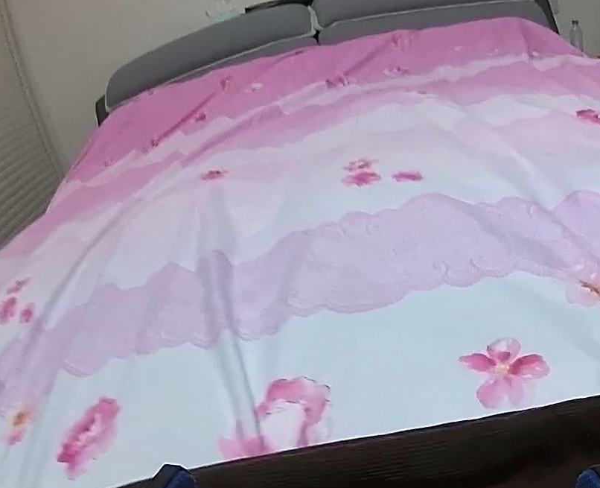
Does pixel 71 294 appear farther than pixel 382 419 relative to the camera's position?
Yes

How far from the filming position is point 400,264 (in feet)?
1.154

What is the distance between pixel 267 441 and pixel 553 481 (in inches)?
6.74

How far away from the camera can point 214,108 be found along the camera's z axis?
123.2cm

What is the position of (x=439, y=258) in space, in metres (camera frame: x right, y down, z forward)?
(0.108, 0.010, 0.345)

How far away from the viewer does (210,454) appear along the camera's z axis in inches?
10.56

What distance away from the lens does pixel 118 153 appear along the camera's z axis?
4.071 feet

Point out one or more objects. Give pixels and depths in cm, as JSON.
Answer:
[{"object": "grey headboard", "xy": [316, 26], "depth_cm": 166.8}]

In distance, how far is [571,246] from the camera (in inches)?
13.09

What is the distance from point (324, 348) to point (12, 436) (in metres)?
0.345

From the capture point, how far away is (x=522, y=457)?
172 mm

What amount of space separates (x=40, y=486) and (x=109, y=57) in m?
2.107

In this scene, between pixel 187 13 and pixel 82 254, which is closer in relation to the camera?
pixel 82 254

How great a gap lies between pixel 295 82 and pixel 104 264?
0.830m

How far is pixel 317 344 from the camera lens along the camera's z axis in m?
0.314

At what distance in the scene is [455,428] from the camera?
0.193 metres

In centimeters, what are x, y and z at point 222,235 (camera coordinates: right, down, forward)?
(-8.7, -1.2, 50.9)

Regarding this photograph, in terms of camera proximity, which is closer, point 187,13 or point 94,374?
point 94,374
